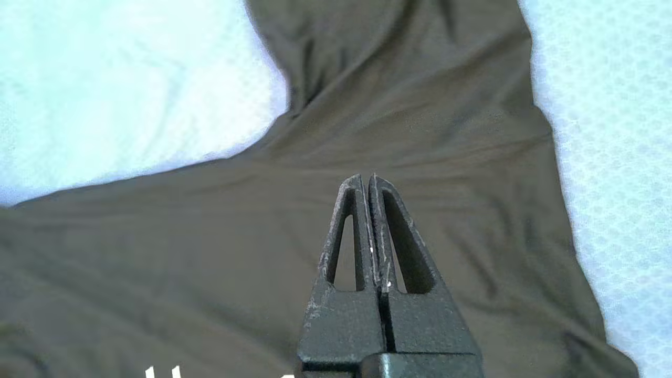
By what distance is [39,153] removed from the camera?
0.30 metres

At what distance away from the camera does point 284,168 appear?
249mm

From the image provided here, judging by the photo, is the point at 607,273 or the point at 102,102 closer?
the point at 607,273

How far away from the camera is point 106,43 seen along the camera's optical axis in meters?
0.28

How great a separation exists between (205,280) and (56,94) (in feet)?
0.72

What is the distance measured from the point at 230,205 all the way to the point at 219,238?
0.03 m

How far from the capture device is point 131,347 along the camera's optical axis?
10.46 inches

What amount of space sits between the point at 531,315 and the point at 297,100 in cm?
21.1

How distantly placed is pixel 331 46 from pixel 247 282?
7.08 inches

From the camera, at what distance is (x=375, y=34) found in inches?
9.53

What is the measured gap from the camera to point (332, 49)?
0.806 ft

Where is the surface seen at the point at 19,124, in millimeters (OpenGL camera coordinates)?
(-290, 61, -311)

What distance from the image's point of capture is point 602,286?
7.90 inches

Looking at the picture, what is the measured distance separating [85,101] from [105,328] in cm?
19.1

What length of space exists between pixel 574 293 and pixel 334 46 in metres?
0.23

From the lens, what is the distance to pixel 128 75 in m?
0.28

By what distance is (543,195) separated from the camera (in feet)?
0.71

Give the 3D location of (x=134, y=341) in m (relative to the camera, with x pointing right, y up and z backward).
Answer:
(-0.157, -0.119, -0.264)

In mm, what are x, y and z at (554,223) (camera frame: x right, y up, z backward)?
(139, -21, -213)

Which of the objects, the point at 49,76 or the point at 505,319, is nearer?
the point at 505,319

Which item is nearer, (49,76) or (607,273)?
(607,273)
